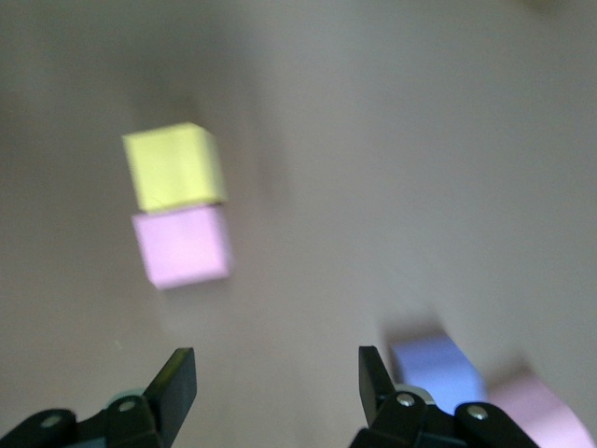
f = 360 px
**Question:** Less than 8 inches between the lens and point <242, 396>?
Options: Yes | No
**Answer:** No

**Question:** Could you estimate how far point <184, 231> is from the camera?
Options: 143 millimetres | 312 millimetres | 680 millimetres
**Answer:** 312 millimetres

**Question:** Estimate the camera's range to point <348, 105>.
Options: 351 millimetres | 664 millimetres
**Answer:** 351 millimetres

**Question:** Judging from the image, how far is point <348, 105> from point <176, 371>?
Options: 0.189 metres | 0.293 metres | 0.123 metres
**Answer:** 0.293 metres

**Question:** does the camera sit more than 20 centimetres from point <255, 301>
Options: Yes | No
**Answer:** Yes

